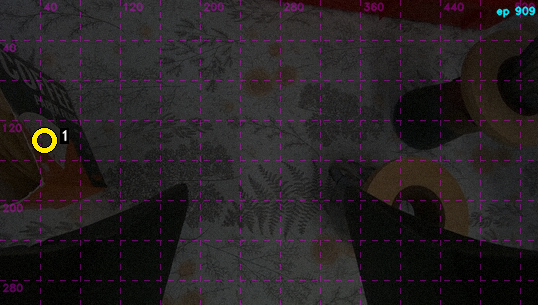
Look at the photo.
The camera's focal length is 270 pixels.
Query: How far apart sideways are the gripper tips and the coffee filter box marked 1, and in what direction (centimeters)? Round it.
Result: left 18
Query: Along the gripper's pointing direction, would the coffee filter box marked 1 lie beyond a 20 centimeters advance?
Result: No
